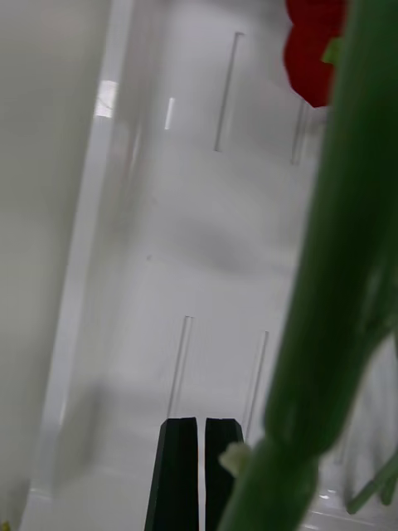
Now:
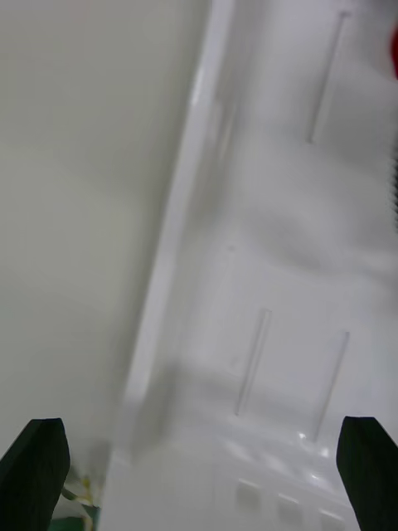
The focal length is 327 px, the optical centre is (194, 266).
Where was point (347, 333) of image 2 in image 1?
[265, 332]
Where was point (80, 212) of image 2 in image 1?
out of view
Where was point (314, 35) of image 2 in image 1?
[213, 51]
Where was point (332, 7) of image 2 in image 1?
[227, 26]
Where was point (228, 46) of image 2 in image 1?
[130, 58]
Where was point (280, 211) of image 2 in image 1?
[193, 218]
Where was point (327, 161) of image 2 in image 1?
[234, 168]
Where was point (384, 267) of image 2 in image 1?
[293, 266]
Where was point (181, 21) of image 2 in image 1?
[84, 32]
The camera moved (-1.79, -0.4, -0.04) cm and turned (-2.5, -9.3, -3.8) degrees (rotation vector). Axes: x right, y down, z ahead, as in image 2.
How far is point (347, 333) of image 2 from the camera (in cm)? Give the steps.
In image 1: (265, 332)
Lens distortion: small
Without the rotation = (265, 332) rotated by (2.5, 9.3, 3.8) degrees = (318, 327)
Disparity in x = 318 - 347 = -29 px
Pixels from centre = 318 - 194 = 124 px
Depth = (focal length × move right - pixels from centre × move ahead) / disparity = (327 × (-1.79) - 124 × (-0.04)) / (-29) = (-585.33 - (-4.96)) / (-29) = -580.37 / (-29) = 20.0 cm
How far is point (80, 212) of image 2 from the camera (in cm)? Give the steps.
In image 1: out of view, so can't triangulate
Depth by eye ≈ 23.3 cm
